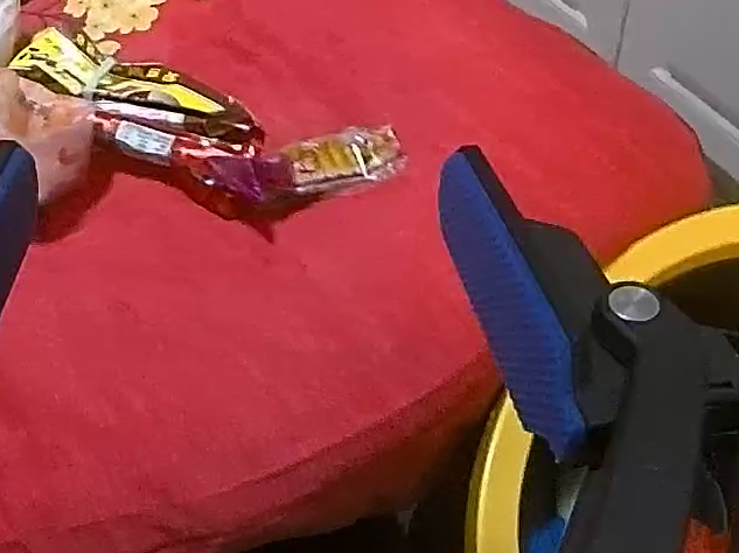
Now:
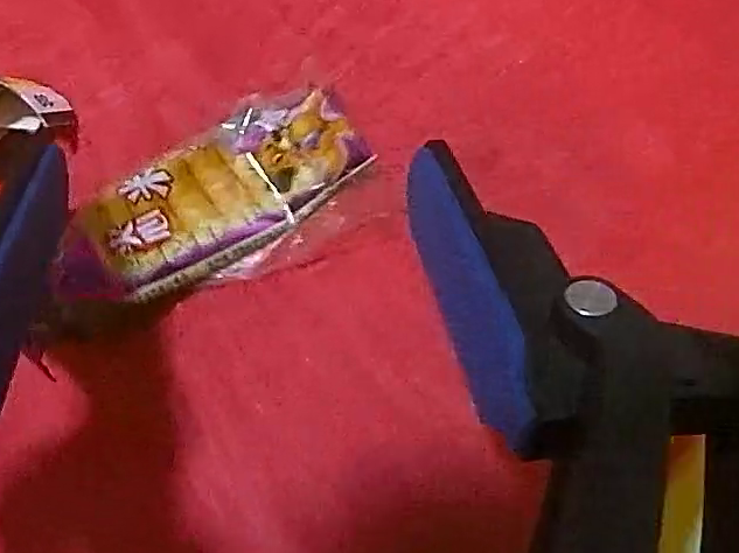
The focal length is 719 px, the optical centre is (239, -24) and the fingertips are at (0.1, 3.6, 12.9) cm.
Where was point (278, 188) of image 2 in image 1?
[364, 162]
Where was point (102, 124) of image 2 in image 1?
[275, 129]
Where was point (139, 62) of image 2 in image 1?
[296, 106]
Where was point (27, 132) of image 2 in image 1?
[242, 129]
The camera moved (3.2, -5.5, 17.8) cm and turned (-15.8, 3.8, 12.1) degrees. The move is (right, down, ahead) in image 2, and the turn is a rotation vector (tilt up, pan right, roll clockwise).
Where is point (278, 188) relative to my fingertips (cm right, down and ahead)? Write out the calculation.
Match in image 1: (364, 162)
Lens distortion: small
With the camera's turn undone = (364, 162) rotated by (15.8, -3.8, -12.1) degrees = (327, -64)
Parallax in y = -64 - 188 = -252 px
Pixels from centre = -64 - (-24) = -40 px
Depth = (focal length * move down - pixels from centre * move ahead) / parallax = (719 * (-5.5) - (-40) * 17.8) / (-252) = (-3954.5 - (-712)) / (-252) = -3242.5 / (-252) = 12.9 cm
Right of the camera = (x - centre x) * depth / focal length = (278 - 239) * 12.9 / 719 = 0.7 cm
Down from the camera = (y - centre y) * depth / focal length = (188 - (-24)) * 12.9 / 719 = 3.8 cm
Offset = (right, down, depth) - fingertips = (0.7, 3.8, 12.9) - (0.1, 3.6, 12.9) = (0.6, 0.2, 0.0) cm
If I closed now, would that point be between the fingertips? yes
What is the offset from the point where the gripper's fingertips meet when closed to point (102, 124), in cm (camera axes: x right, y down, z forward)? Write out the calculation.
Match in image 1: (275, 129)
Lens distortion: small
With the camera's turn undone = (275, 129) rotated by (15.8, -3.8, -12.1) degrees = (237, -76)
Parallax in y = -76 - 124 = -200 px
Pixels from centre = -76 - (-24) = -52 px
Depth = (focal length * move down - pixels from centre * move ahead) / parallax = (719 * (-5.5) - (-52) * 17.8) / (-200) = (-3954.5 - (-925.6)) / (-200) = -3028.9 / (-200) = 15.1 cm
Right of the camera ~ -3.0 cm
Down from the camera ~ 3.2 cm
Offset = (right, down, depth) - fingertips = (-3.0, 3.2, 15.1) - (0.1, 3.6, 12.9) = (-3.1, -0.4, 2.2) cm
If I closed now, would that point be between the fingertips? no
